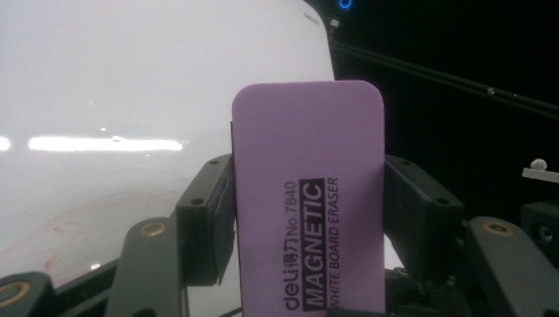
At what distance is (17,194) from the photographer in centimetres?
11.9

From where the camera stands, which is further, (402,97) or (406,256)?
(402,97)

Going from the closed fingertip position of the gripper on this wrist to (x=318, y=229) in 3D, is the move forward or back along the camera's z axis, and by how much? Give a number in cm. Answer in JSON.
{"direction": "back", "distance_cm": 3.0}

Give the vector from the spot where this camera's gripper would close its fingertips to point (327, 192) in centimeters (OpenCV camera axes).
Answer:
(0.4, 0.2, -2.9)

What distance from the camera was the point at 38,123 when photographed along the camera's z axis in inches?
5.09

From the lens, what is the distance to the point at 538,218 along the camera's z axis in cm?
14.8

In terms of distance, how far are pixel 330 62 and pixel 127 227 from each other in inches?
11.39

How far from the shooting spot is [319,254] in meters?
0.083

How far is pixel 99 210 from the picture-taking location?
0.139 m

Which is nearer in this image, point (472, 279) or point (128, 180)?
point (472, 279)

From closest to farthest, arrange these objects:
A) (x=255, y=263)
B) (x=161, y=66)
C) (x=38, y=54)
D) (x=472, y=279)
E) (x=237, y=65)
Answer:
(x=472, y=279) < (x=255, y=263) < (x=38, y=54) < (x=161, y=66) < (x=237, y=65)

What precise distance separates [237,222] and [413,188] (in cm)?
4.9

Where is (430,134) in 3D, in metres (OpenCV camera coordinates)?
(0.525, -0.086, 0.994)

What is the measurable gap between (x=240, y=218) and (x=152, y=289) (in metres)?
0.036

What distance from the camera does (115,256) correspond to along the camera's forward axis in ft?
0.459

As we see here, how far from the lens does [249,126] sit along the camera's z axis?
0.287 ft

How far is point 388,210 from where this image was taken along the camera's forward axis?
8.4cm

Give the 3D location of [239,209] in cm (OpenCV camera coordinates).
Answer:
(-1.2, 1.5, 8.4)

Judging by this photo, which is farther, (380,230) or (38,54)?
(38,54)

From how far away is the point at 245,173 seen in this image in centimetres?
8.5

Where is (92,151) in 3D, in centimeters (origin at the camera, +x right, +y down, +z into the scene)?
(-9.4, -0.4, 14.3)

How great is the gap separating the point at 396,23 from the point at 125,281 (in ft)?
3.585

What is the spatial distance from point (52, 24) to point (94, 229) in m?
0.104

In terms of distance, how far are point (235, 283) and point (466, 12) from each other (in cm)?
106.4

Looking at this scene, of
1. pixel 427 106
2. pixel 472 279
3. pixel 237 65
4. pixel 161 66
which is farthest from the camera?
pixel 427 106

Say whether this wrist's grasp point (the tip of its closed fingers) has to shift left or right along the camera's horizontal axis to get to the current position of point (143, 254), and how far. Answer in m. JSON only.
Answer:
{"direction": "left", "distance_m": 0.038}

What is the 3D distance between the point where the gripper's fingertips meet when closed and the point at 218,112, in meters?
0.114
